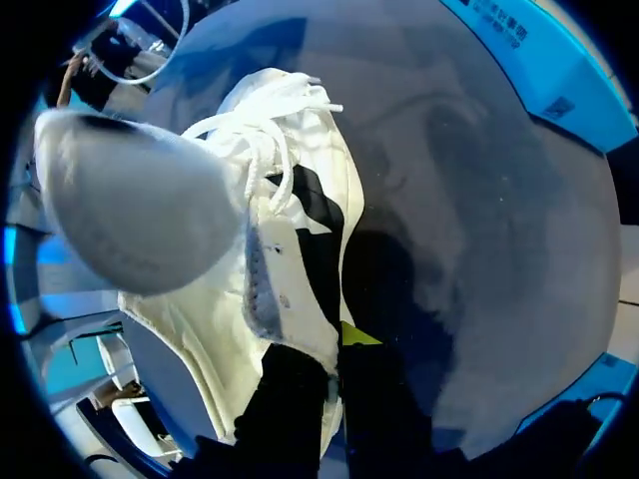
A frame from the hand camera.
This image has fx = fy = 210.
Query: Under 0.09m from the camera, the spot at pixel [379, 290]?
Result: No
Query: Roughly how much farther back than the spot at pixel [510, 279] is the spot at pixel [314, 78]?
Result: 0.032m
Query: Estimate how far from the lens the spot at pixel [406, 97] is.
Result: 0.155m
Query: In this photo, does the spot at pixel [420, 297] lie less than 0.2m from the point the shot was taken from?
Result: Yes
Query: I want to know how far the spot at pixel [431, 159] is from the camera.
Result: 0.151m
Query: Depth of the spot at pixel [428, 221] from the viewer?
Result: 0.151m
